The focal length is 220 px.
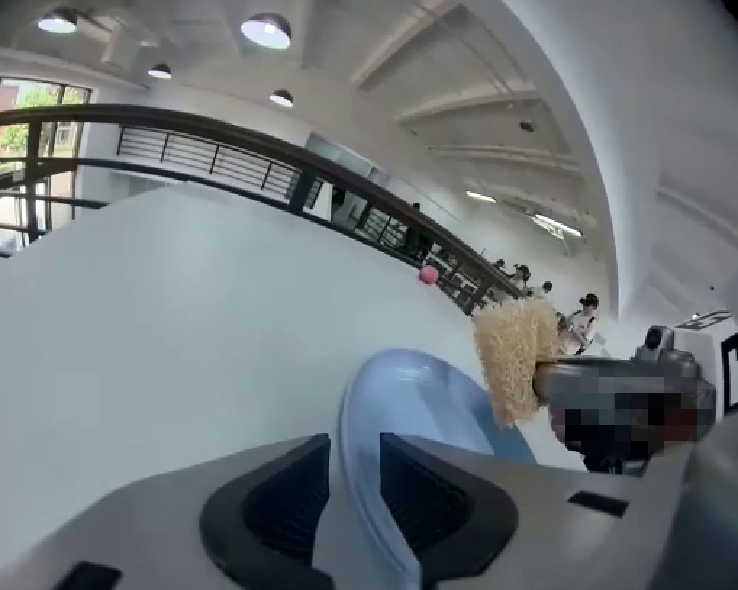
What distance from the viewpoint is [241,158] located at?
4.698 metres

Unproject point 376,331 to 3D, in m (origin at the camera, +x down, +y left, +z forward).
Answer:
(0.057, -0.012, 0.340)

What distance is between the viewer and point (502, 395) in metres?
0.143

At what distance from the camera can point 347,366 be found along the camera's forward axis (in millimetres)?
235

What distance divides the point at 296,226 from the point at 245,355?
20.99 inches

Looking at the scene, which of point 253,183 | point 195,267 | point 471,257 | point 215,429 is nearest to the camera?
point 215,429

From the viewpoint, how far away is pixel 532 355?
13.9 cm

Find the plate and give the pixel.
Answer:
(421,387)

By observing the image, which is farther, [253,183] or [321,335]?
[253,183]

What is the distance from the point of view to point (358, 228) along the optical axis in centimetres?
650.9

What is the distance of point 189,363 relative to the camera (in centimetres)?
13.7

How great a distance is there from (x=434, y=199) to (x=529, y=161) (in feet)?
10.942

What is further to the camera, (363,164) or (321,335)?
(363,164)

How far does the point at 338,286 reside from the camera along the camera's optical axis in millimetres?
414

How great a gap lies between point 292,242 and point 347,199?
6.610 metres

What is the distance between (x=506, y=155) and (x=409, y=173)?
2.878 m

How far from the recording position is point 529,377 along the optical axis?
13.7 centimetres

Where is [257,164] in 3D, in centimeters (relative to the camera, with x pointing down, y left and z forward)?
(-343.7, 276.8, 491.9)
